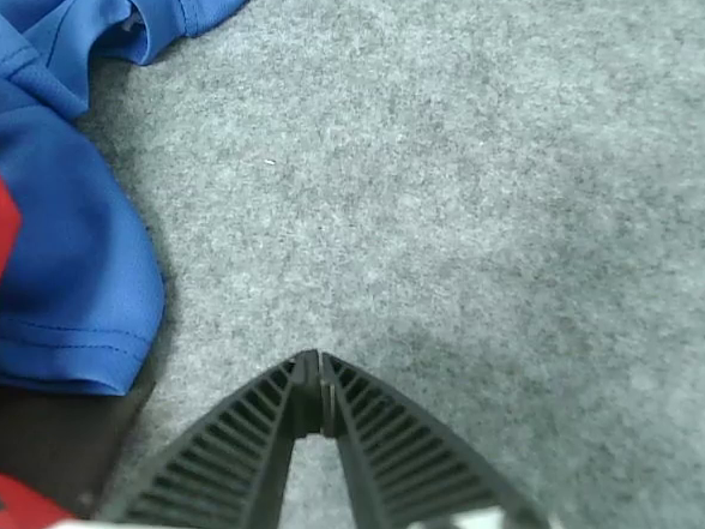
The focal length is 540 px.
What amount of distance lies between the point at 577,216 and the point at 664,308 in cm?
3.7

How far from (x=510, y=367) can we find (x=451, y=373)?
0.017 metres

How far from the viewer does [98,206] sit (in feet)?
0.575

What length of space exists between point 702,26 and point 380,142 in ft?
0.402

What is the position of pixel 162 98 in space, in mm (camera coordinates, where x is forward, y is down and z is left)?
(208, -63, 73)

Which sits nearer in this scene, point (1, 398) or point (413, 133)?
point (1, 398)

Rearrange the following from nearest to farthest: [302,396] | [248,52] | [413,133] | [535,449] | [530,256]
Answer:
[302,396]
[535,449]
[530,256]
[413,133]
[248,52]

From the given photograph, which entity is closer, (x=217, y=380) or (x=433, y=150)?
(x=217, y=380)

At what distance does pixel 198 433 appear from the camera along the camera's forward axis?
96 millimetres

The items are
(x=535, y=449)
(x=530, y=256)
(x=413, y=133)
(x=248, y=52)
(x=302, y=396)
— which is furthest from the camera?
(x=248, y=52)

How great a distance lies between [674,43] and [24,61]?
0.216 metres

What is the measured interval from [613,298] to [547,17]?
11.0 cm

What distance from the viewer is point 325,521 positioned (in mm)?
146

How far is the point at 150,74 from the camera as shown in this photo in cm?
21.3

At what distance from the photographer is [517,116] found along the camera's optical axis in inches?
7.43

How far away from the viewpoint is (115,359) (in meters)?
0.157

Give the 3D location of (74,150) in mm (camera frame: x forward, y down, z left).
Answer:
(179, -37, 91)

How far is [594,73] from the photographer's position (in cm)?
19.2

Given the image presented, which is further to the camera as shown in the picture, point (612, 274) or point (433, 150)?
point (433, 150)

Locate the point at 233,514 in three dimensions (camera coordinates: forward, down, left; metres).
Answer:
(0.081, 0.037, 0.018)

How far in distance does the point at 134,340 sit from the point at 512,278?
11.6 cm

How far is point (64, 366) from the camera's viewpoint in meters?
0.158

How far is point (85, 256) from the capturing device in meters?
0.168
